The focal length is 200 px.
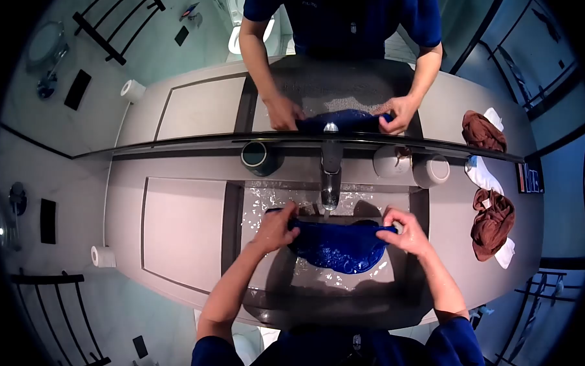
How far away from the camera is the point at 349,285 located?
591 mm

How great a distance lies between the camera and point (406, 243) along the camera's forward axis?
347 millimetres

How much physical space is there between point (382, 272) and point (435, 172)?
1.297 ft

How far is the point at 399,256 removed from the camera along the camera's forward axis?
23.16 inches

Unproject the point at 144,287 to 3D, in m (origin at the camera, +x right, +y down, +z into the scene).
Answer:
(-0.506, 0.358, 0.466)

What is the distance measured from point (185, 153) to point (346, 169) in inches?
21.28

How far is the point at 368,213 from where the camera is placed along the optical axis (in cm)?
61.6

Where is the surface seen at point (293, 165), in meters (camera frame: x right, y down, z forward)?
(0.003, -0.048, 0.535)

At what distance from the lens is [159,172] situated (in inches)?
24.02

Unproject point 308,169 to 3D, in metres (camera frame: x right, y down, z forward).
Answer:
(0.042, -0.037, 0.527)

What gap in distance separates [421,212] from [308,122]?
47.3cm

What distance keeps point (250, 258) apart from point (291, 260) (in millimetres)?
271

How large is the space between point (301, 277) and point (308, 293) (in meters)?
0.060

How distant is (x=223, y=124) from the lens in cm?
62.7

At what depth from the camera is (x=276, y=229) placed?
416mm

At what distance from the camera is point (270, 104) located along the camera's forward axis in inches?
18.55

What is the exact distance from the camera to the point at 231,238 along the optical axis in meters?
0.666

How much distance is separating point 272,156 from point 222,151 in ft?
0.687
